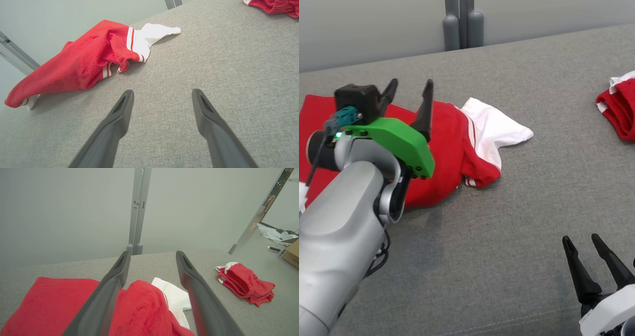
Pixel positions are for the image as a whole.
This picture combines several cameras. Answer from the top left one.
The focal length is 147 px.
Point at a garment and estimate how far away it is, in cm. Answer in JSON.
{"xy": [86, 58], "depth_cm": 25.2}
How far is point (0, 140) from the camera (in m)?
0.32
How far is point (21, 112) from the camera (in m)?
0.35
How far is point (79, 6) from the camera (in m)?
0.73
